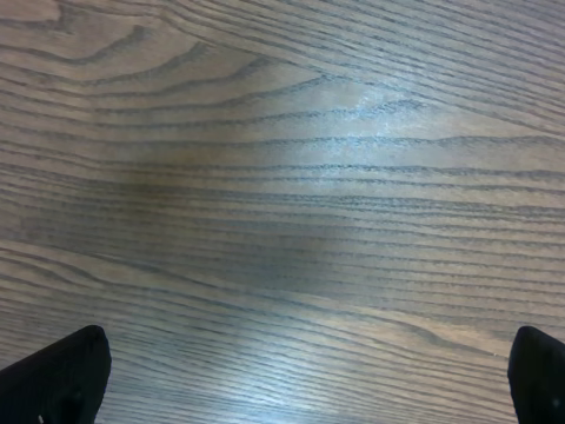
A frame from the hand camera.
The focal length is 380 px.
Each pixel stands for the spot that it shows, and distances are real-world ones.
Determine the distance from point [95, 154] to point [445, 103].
about 0.186 m
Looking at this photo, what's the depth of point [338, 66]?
about 0.197 m
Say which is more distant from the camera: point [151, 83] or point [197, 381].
point [197, 381]
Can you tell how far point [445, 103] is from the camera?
about 0.202 m
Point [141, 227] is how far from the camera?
about 0.209 m
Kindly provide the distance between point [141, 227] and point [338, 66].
about 0.134 m
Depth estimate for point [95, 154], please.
about 0.202 m
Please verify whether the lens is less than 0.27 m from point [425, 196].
yep
